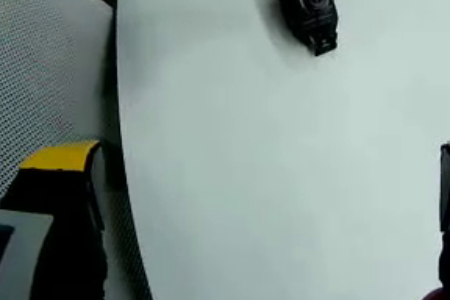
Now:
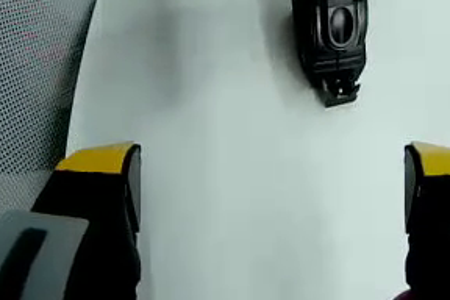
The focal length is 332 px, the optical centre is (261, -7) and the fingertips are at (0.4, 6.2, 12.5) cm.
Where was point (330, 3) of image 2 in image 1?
out of view
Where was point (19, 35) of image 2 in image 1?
[58, 51]
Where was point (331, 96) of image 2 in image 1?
[318, 46]
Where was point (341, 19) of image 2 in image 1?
out of view
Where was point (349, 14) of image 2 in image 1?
out of view
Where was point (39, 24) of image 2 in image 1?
[72, 42]
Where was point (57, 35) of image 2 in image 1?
[88, 50]
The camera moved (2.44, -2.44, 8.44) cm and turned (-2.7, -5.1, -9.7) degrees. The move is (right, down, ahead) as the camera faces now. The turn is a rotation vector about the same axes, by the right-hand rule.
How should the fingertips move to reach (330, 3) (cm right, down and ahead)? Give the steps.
Same point in image 1: out of view, so can't triangulate
Depth ≈ 20.0 cm
Right of the camera = (x − centre x) × depth / focal length = (330 − 261) × 20.0 / 332 = 4.2 cm
Down from the camera = (y − centre y) × depth / focal length = (3 − (-7)) × 20.0 / 332 = 0.6 cm
Offset = (right, down, depth) − fingertips = (4.2, 0.6, 20.0) − (0.4, 6.2, 12.5) = (3.8, -5.6, 7.5) cm
Would the fingertips close on that exact spot? no
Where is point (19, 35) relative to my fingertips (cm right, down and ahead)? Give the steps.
Same point in image 1: (58, 51)
Lens distortion: too large to triangulate
Depth ≈ 23.7 cm
Right of the camera ≈ -21.6 cm
Down from the camera ≈ 3.8 cm
Offset = (right, down, depth) − fingertips = (-21.6, 3.8, 23.7) − (0.4, 6.2, 12.5) = (-22.0, -2.4, 11.2) cm
Would the fingertips close on that exact spot? no
